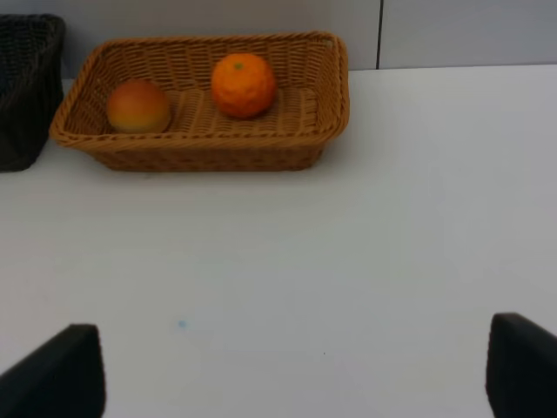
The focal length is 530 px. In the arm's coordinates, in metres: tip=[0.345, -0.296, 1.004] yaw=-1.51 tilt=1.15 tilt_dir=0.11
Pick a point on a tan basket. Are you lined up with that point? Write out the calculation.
Tan basket: at (287, 138)
Where the gripper would land if it went straight down: below the image
Offset right in the image ~ -0.004 m
Offset up in the image ~ 0.320 m
Image right, in the arm's axes = (cos(yaw), sin(yaw)) = (cos(-1.51), sin(-1.51)) = (0.061, -0.998)
Image up, in the arm's axes = (-sin(yaw), cos(yaw)) = (0.998, 0.061)
Move = offset right * image right + offset up * image up = -0.004 * (0.061, -0.998) + 0.320 * (0.998, 0.061) = (0.319, 0.024) m
Target = tip + move = (0.345, -0.296) + (0.319, 0.024) = (0.664, -0.272) m
Distance to move = sqrt(0.319**2 + 0.024**2) = 0.320 m
Lined up (within 0.02 m)? 0.320 >= 0.02, so no
